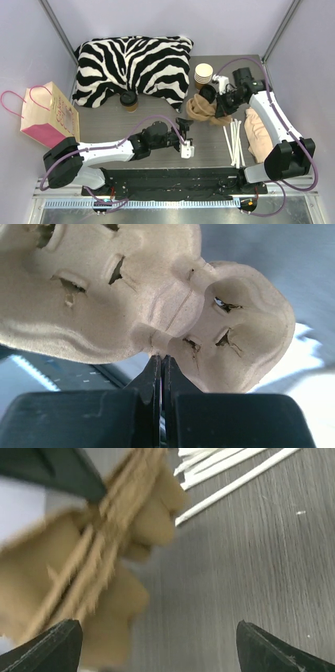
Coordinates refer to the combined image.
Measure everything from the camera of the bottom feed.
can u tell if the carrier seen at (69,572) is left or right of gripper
Left
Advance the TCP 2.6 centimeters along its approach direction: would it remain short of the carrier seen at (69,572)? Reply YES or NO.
YES
